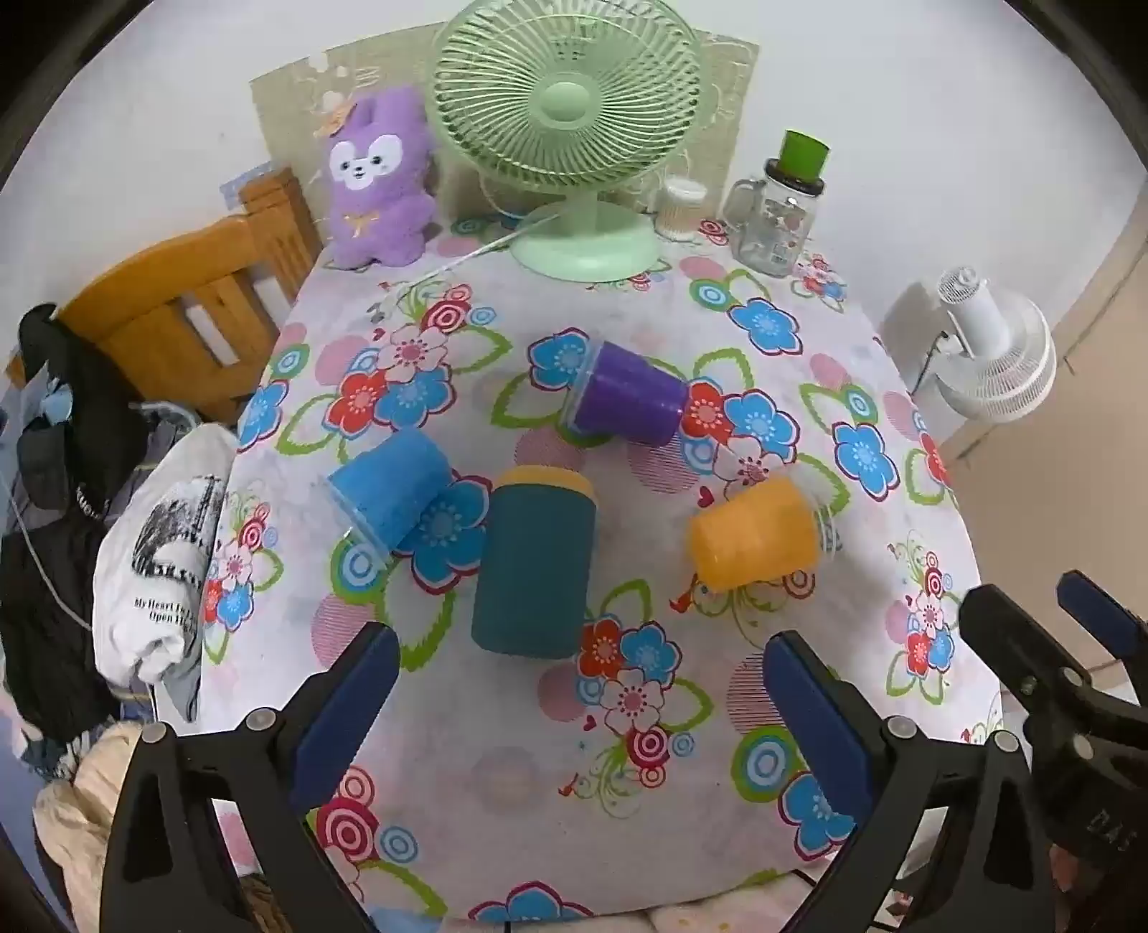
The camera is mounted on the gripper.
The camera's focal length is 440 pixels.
| the purple cup at (623,396) measured width | 3.1 in |
| estimated depth of the blue cup at (392,481) | 10.3 in |
| the purple cup at (623,396) depth from viewpoint | 11.6 in |
| Euclidean distance the yellow cup at (767,532) to the purple cup at (623,396) | 5.2 in |
